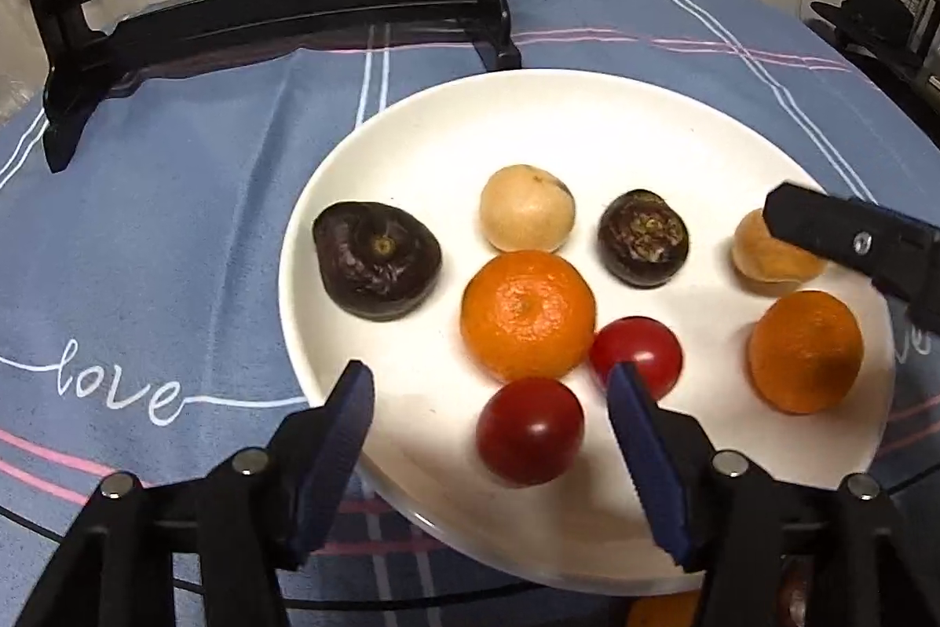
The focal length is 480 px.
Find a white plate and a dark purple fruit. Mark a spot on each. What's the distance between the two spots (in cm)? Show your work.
White plate: pixel (608, 133), depth ~ 25.5 cm
Dark purple fruit: pixel (377, 254), depth ~ 16.8 cm
Offset across the image ~ 12.3 cm
Depth offset = 25.5 - 16.8 = 8.7 cm
Total distance = sqrt(offset across the image**2 + depth offset**2) = sqrt(12.3**2 + 8.7**2) = 15.1 cm
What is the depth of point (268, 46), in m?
0.335
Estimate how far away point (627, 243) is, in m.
0.189
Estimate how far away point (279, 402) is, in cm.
15.5
